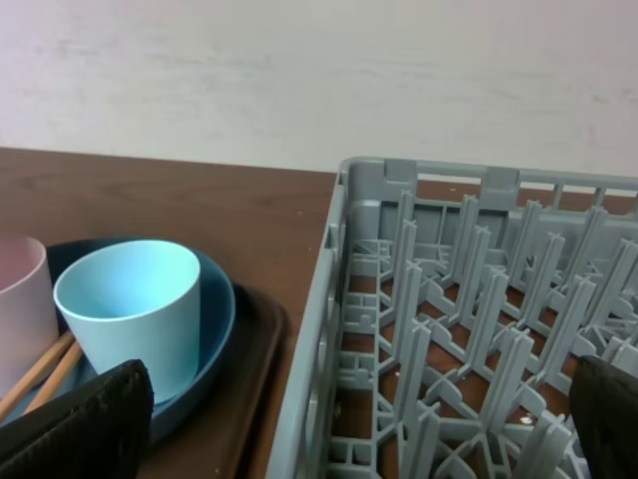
The approach depth from the fingertips to the brown tray near x=200, y=453 is about 10.1 centimetres.
The side offset from the fingertips to the brown tray near x=200, y=453 works out to 8.8 centimetres to the left.
The approach-axis offset between the TCP and the light blue cup near x=125, y=292 is 16.6 centimetres.
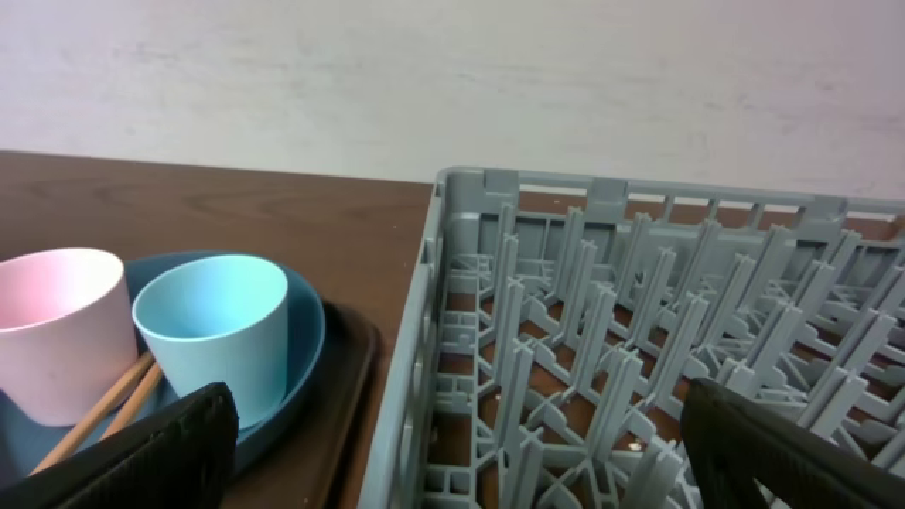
The approach depth from the fingertips to the pink cup near x=67, y=332 is about 11.7 centimetres.
The side offset from the fingertips to the light blue cup near x=208, y=310 works out to 14.7 centimetres to the left.
The approach-axis offset between the TCP and the light blue cup near x=208, y=310 is 16.6 centimetres.
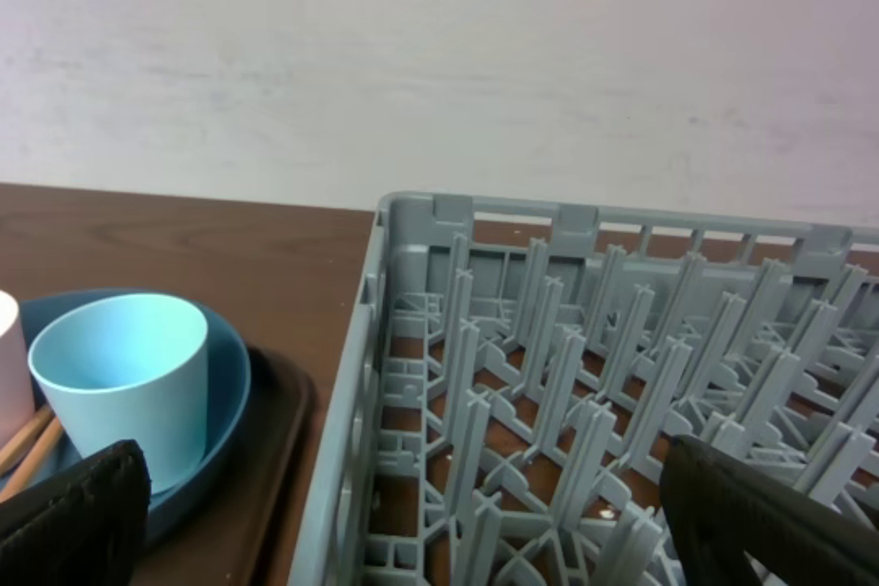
The approach depth from the fingertips to the light blue cup near x=116, y=357 is about 16.6 centimetres.
The side offset from the fingertips to the light blue cup near x=116, y=357 works out to 14.7 centimetres to the left.
The approach-axis offset between the TCP and the brown tray near x=207, y=554 is 10.0 centimetres.
